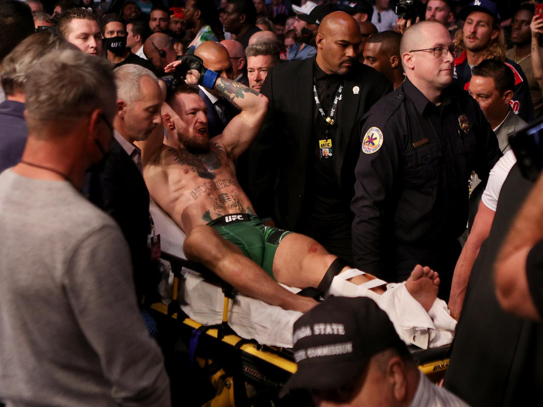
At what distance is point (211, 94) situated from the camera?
4.63m

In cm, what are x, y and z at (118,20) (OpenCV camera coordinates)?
(-152, -182, 588)

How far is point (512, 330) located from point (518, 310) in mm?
595

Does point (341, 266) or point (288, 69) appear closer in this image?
point (341, 266)

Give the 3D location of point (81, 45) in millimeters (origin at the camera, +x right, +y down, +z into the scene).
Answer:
(-1321, -1095, 4101)

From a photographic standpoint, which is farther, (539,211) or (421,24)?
(421,24)

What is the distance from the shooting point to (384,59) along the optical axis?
514 cm

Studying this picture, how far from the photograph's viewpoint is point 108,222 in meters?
1.44

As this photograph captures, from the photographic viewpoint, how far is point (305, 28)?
708 centimetres

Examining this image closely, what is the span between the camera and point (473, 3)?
218 inches

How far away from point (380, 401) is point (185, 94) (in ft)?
10.2

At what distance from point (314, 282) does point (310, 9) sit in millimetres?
4870

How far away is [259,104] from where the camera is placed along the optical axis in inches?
165

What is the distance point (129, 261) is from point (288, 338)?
1423 mm

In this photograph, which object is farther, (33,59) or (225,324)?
(225,324)

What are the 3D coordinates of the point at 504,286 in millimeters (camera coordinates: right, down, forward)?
(461, 165, 1168)

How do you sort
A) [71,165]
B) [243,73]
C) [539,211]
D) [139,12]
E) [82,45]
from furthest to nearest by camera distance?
[139,12] → [243,73] → [82,45] → [71,165] → [539,211]

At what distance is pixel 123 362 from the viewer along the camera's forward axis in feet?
4.85

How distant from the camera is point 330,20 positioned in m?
4.18

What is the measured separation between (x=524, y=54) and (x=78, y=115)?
5.91 m

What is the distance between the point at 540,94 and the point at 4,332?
18.7 feet

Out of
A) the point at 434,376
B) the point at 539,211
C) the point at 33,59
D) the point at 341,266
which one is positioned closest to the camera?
the point at 539,211

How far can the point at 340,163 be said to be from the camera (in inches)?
162
